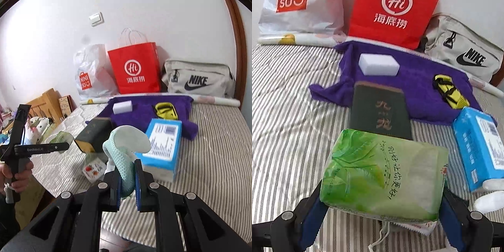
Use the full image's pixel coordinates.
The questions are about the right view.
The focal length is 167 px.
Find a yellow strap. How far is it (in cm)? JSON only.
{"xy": [449, 90], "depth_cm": 38.0}
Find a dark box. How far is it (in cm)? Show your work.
Location: (380, 112)
Edge pixels: (352, 104), (408, 115)
Apparent size = sqrt((408 - 352)**2 + (115 - 104)**2) = 57 px
Actual size ~ 7.7 cm
Depth = focal length * actual size / apparent size = 167 * 7.7 / 57 = 22.6 cm
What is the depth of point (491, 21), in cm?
45.8
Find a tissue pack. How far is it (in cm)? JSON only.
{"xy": [384, 176], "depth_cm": 9.2}
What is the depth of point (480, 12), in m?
0.44
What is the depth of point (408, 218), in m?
0.09
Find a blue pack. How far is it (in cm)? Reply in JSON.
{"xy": [481, 145], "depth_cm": 24.6}
